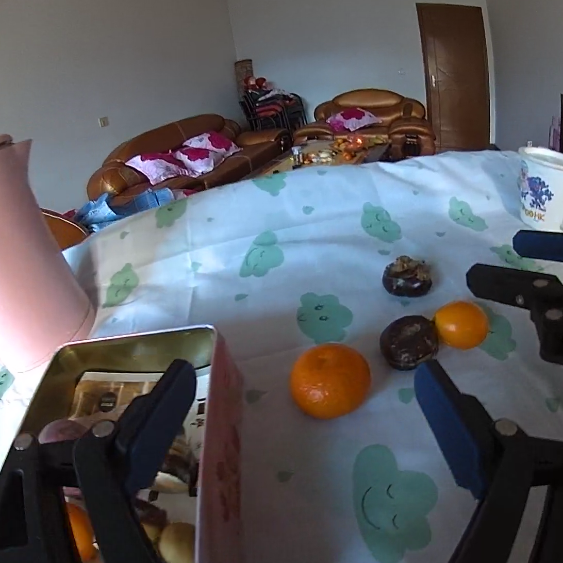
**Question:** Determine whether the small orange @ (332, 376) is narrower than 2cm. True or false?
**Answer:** False

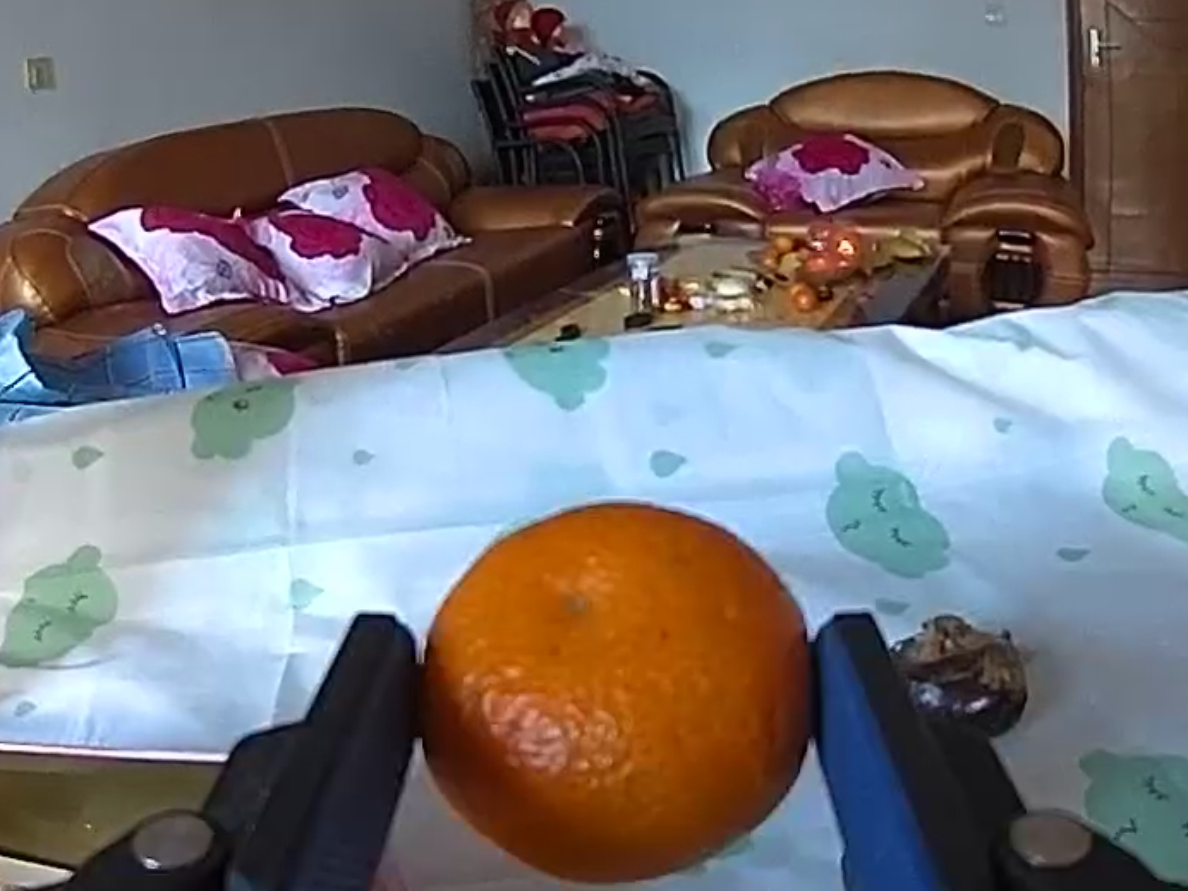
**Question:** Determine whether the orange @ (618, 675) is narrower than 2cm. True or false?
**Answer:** False

